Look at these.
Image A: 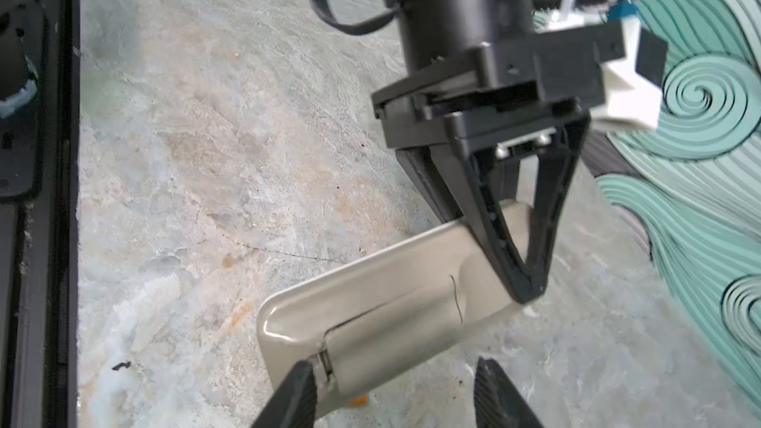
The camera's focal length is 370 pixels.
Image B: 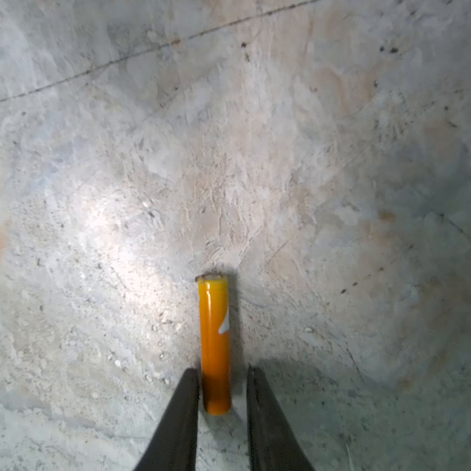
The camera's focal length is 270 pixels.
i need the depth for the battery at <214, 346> 89mm.
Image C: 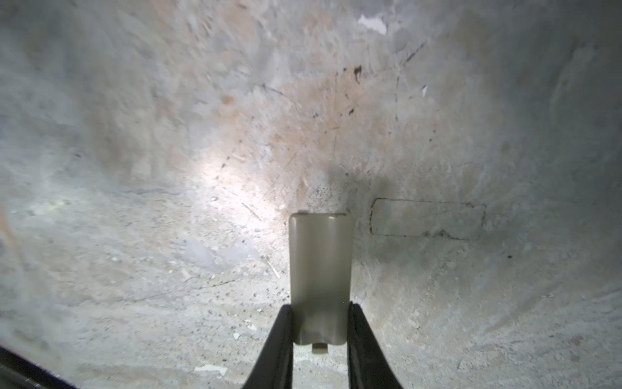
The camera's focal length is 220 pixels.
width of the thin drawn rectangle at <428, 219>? 17mm.
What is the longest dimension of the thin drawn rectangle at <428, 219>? 54mm.
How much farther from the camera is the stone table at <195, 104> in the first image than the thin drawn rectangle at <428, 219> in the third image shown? 266mm.
